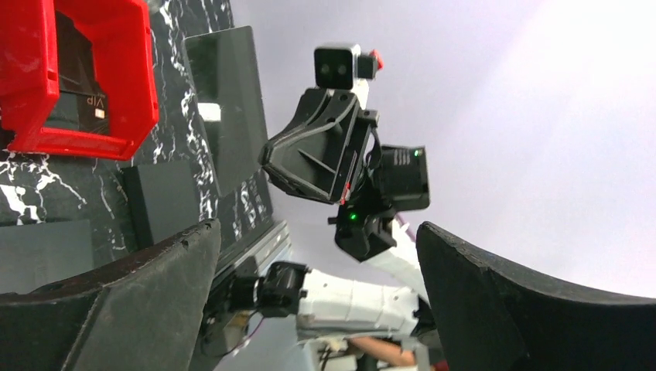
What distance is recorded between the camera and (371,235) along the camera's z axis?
1.324 feet

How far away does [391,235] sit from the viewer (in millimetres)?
422

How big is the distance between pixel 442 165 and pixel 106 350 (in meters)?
0.73

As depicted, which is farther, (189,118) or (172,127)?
(189,118)

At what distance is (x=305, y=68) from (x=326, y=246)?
1.443 feet

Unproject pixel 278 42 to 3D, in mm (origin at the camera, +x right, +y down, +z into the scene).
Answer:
(-100, -335, 761)

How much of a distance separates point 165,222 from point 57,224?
140mm

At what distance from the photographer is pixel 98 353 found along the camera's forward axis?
6.9 centimetres

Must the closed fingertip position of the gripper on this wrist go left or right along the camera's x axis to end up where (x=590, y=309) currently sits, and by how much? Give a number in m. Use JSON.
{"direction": "right", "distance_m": 0.046}

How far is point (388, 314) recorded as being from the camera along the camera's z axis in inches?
20.73

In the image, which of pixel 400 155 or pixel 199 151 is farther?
pixel 199 151

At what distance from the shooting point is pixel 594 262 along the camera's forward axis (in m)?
0.70

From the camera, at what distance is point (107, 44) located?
38.9 centimetres

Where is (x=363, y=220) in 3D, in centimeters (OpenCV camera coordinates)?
(4.8, 3.7, 39.0)

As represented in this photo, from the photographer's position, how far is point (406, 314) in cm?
52.3

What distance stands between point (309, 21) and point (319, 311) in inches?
23.61

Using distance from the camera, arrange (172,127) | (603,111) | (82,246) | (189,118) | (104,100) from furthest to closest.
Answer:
1. (603,111)
2. (189,118)
3. (172,127)
4. (104,100)
5. (82,246)

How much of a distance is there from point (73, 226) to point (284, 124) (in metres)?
0.54

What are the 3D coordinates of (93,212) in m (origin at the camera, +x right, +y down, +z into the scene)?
(-0.262, 0.028, 0.380)

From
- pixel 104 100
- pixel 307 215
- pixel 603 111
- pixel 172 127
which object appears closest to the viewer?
pixel 104 100

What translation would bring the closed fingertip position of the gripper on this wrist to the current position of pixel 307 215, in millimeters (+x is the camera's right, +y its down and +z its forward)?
(-35, 50, 709)

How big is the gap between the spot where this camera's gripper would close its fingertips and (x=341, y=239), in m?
0.26

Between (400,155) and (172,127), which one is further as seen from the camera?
(172,127)

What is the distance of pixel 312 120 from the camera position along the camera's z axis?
0.29 metres

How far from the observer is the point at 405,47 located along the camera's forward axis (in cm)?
69.0

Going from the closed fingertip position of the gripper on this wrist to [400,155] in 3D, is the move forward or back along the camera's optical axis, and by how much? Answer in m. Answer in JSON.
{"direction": "forward", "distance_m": 0.208}

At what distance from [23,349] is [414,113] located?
2.398 feet
